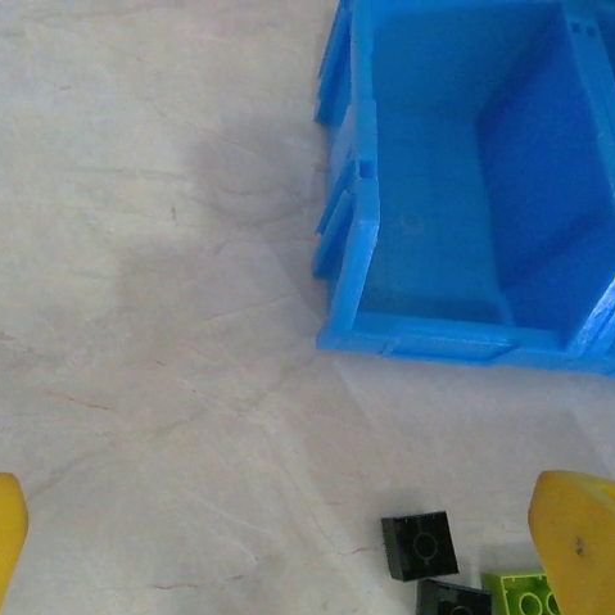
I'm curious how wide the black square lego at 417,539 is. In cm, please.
3.5 centimeters
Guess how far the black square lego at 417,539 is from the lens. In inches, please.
10.7 inches
